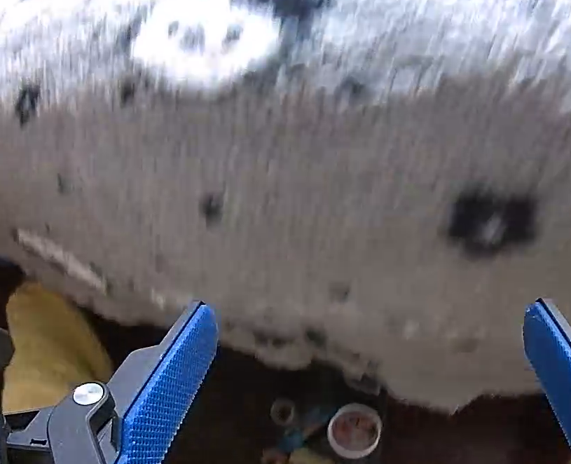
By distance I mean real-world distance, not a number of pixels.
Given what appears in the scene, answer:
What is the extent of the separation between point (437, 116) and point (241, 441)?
0.526 metres

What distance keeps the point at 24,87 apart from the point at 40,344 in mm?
444

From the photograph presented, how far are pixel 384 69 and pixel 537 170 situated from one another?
0.057 metres

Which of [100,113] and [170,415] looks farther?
[100,113]

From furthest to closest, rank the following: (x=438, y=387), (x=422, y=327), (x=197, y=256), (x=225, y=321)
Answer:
(x=225, y=321)
(x=438, y=387)
(x=197, y=256)
(x=422, y=327)

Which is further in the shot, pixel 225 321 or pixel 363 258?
pixel 225 321

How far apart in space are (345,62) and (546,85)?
0.064 metres

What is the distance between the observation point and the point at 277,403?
54.0 cm

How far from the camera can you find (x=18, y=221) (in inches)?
10.84

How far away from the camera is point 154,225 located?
190 mm

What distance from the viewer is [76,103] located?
188mm

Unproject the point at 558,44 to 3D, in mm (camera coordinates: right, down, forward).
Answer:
(83, -58, 104)

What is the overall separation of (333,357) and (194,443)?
1.296 feet

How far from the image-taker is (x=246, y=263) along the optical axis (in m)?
0.179

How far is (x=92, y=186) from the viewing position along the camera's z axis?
0.649 ft

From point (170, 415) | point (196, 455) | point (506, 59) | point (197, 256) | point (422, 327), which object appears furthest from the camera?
point (196, 455)

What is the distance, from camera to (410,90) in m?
0.121

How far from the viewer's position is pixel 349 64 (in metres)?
0.130

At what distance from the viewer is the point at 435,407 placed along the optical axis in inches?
9.00

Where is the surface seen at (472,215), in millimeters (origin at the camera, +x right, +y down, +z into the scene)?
(57, -5, 123)

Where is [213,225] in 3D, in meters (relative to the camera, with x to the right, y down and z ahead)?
(-0.029, -0.002, 0.172)

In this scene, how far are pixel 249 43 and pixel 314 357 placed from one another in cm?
20.3

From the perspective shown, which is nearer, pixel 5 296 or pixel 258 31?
pixel 258 31
